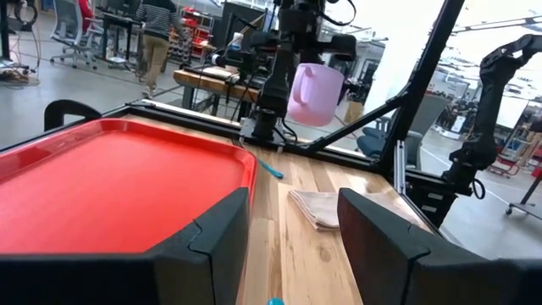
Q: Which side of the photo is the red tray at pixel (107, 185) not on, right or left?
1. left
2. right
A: 2.
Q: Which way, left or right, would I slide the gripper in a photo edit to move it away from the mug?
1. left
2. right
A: 1.
